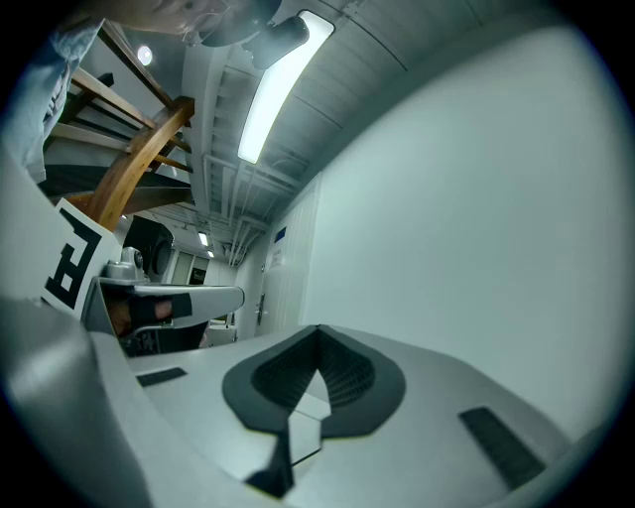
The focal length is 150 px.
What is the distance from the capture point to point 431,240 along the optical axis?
30.4 cm

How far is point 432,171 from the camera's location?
0.324 m

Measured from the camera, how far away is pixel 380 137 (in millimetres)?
529

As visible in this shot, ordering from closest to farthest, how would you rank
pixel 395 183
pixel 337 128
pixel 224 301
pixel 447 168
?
pixel 224 301 < pixel 447 168 < pixel 395 183 < pixel 337 128

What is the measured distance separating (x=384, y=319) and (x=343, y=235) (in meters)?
0.344

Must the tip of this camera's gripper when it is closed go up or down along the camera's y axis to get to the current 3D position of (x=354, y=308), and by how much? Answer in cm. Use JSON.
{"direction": "down", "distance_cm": 11.9}

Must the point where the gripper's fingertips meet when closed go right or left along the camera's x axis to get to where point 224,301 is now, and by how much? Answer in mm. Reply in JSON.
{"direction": "left", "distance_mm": 86}

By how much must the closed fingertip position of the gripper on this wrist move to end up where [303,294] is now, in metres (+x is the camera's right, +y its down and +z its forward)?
(-0.074, 0.144, 0.597)

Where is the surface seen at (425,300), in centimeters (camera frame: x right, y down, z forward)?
(23.3, 10.4, 28.5)

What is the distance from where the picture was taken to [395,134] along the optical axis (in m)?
0.460

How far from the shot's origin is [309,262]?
734 millimetres

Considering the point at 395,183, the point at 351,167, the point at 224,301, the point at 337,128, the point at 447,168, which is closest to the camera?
the point at 224,301

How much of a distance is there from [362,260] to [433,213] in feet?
0.804

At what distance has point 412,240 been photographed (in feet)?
1.136

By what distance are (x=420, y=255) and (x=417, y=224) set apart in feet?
0.269

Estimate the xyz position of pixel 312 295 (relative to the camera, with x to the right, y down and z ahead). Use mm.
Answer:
(-35, 187, 653)

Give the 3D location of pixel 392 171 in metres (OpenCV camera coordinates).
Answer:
(0.247, -0.281, 0.446)

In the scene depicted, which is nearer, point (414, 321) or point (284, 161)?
point (414, 321)

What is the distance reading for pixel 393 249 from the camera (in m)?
0.387

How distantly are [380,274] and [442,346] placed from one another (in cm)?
23.5

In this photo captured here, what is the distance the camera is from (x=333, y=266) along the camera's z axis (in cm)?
58.8

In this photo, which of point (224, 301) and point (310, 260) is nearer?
point (224, 301)

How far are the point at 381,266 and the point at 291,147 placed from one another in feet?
3.824

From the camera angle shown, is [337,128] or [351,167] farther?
[337,128]

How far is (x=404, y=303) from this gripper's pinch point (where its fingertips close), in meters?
0.311

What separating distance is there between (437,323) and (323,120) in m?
1.249

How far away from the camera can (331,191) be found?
2.465 ft
